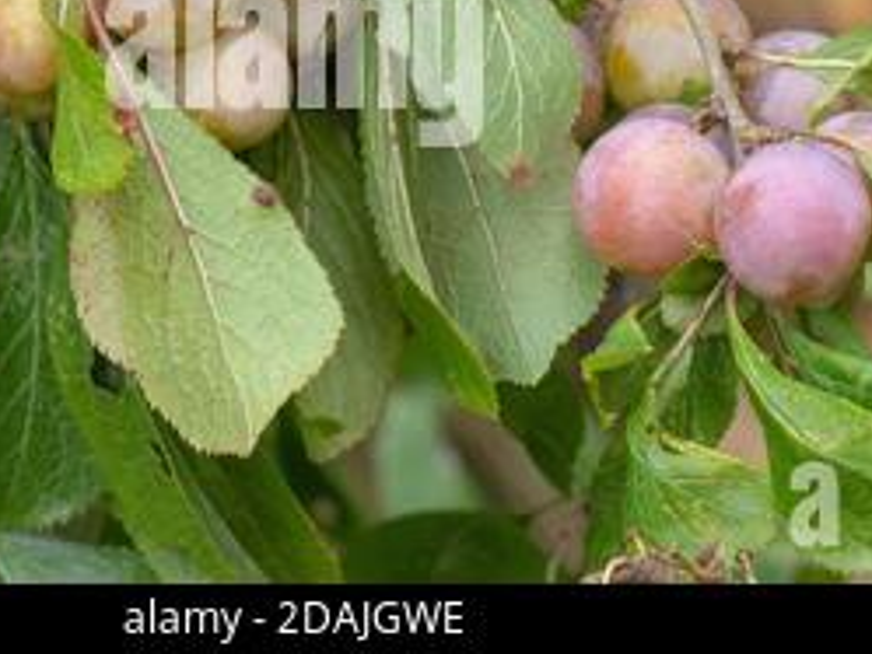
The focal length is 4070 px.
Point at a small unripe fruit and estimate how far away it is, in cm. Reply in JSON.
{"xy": [5, 22], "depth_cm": 89.1}
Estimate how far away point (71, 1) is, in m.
0.897
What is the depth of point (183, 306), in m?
0.902
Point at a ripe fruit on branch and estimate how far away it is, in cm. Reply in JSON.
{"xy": [649, 197], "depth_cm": 88.5}
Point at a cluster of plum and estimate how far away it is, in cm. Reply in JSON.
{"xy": [695, 155], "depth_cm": 88.5}
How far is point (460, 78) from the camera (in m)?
0.922
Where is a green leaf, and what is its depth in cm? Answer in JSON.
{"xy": [15, 358], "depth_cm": 98.1}
